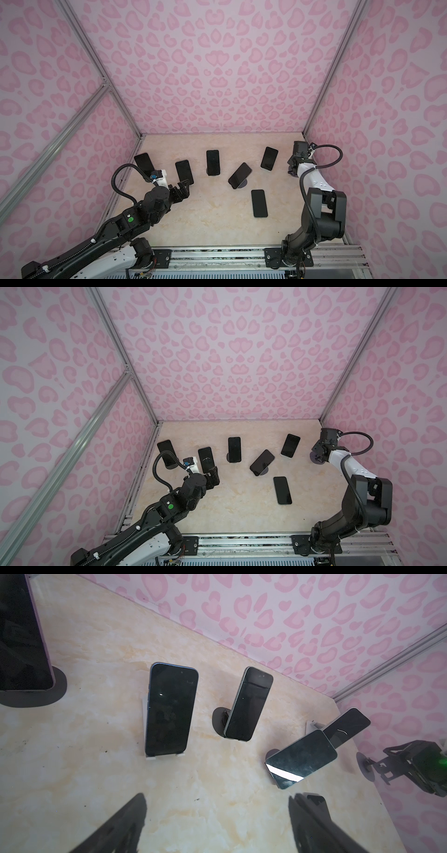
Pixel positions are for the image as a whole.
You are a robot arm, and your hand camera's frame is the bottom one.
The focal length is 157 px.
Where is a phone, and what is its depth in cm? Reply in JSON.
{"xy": [169, 711], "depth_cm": 24.7}
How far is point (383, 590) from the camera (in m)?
0.46
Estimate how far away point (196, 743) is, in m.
0.33
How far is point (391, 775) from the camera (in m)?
0.43
